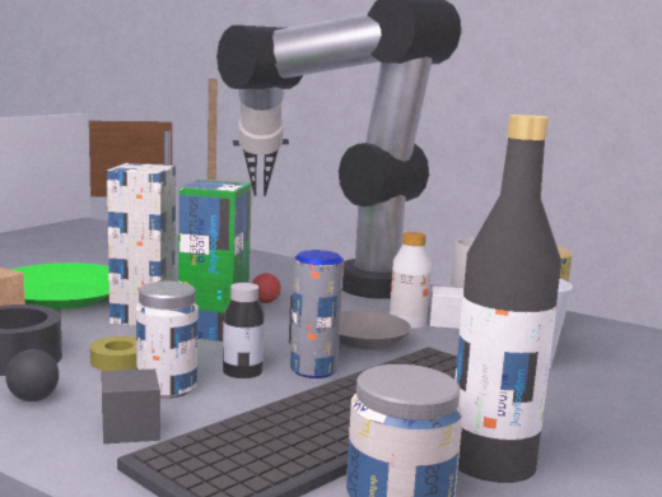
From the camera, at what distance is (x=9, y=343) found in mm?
860

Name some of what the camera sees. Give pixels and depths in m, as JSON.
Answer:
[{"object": "box", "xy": [214, 246], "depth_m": 0.986}, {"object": "ball", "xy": [267, 287], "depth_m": 1.154}, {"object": "bottle", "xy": [411, 280], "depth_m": 1.089}]

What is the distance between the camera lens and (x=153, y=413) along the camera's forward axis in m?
0.735

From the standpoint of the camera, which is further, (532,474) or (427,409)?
(532,474)

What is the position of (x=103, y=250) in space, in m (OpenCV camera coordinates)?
(-0.397, 0.003, 1.435)

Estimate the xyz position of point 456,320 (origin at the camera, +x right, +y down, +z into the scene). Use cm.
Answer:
(16.4, 9.4, 110.6)

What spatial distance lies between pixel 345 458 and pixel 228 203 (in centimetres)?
37.7

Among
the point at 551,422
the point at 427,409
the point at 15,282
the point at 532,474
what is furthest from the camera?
the point at 15,282

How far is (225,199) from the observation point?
3.185ft

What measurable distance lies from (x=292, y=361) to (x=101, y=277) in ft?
1.413

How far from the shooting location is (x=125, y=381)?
2.437 ft

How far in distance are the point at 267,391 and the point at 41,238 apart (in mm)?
800

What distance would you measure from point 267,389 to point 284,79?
20.91 inches

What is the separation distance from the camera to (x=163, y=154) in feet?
9.436

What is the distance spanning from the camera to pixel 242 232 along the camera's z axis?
39.95 inches

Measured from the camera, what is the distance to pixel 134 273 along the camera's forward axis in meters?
1.033

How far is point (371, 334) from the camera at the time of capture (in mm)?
1056

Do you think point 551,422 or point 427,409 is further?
point 551,422
